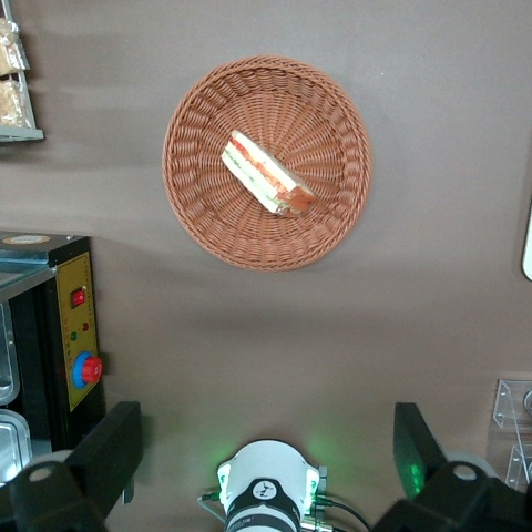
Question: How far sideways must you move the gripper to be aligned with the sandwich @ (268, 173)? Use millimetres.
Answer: left by 30 mm

